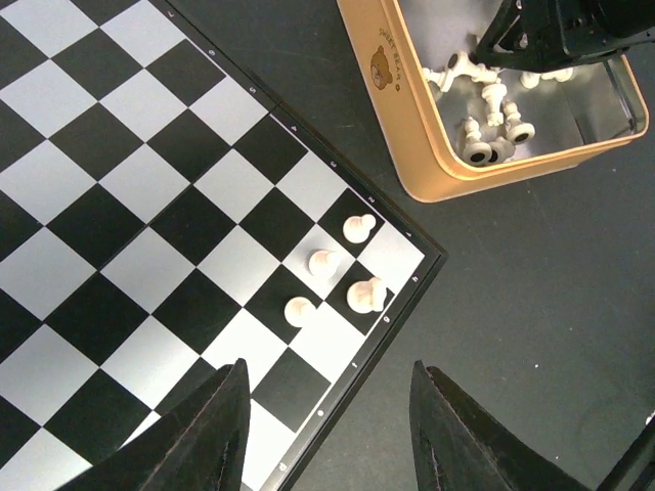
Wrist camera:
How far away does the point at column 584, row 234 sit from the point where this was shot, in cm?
31.9 centimetres.
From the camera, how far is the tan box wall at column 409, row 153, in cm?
25.4 centimetres.
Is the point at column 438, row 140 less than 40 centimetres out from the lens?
Yes.
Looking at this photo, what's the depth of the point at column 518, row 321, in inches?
11.1 inches.
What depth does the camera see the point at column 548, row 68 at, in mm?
236 millimetres.
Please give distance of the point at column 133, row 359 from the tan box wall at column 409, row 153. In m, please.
0.194 metres.
